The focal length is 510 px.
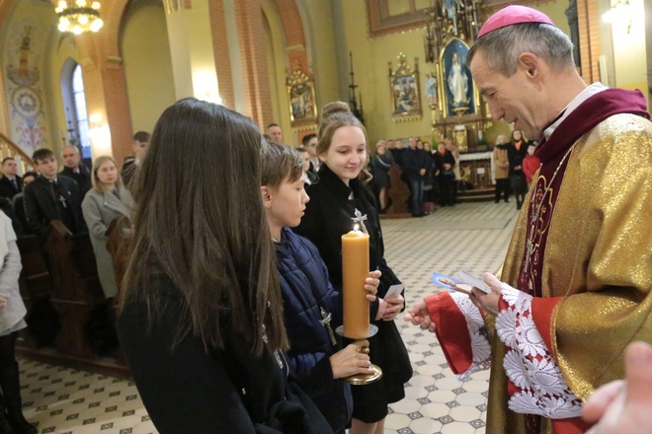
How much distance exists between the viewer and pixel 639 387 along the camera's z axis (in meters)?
0.39

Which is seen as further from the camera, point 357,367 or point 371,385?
point 371,385

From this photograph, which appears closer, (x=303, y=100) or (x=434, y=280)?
(x=434, y=280)

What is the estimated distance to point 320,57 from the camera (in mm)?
14996

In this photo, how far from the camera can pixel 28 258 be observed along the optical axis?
4855mm

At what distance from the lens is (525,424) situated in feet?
4.98

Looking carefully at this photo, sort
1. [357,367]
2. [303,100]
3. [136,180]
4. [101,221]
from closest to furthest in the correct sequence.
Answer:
[136,180], [357,367], [101,221], [303,100]

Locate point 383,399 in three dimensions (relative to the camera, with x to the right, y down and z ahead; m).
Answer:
(0.23, 0.74, 2.07)

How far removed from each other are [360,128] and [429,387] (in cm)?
206

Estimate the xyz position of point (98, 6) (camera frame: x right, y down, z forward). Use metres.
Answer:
(-4.47, -4.14, 9.89)

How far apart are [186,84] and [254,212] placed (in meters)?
9.17

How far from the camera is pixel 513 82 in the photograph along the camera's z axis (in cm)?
137

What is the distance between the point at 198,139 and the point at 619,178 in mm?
944

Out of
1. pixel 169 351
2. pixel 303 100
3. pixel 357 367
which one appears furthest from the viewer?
pixel 303 100

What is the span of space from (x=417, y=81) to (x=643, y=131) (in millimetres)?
14602

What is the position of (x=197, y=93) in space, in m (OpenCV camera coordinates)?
(-2.40, -2.31, 9.43)

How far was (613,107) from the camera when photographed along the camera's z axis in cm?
129

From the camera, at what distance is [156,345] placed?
2.95 ft

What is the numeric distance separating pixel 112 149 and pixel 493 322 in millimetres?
12159

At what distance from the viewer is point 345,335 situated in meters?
1.35

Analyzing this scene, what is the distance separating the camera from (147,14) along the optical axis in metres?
13.7

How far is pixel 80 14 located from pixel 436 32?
961cm

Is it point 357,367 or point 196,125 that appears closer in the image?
point 196,125
